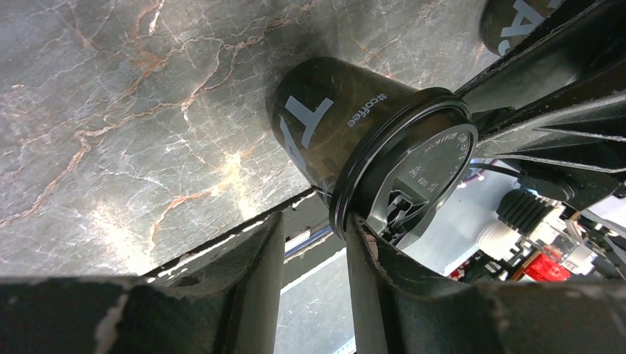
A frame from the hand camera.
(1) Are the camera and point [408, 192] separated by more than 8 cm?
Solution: yes
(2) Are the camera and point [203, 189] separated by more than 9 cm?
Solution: yes
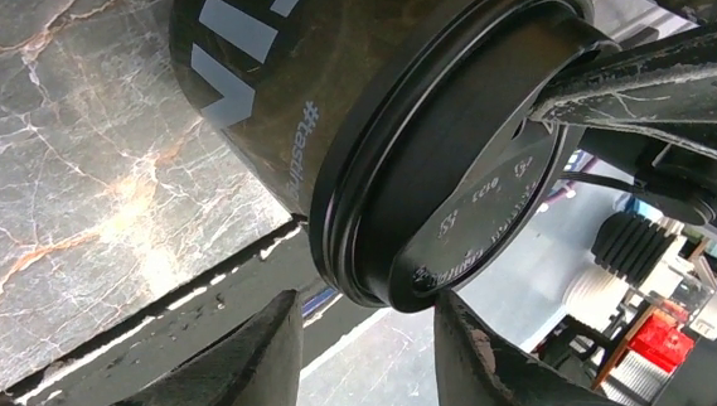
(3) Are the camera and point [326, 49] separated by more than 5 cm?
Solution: yes
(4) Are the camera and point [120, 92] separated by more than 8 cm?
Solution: yes
